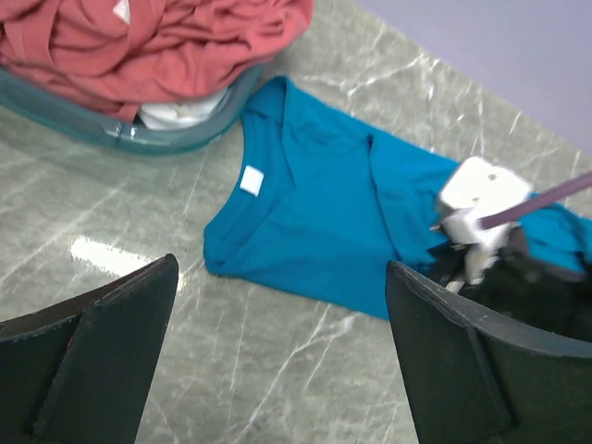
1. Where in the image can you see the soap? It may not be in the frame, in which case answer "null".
null
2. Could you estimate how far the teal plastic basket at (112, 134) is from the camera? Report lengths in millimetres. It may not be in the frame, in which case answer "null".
271 millimeters.
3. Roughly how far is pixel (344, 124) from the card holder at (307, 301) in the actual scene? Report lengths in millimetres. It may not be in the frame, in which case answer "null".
null
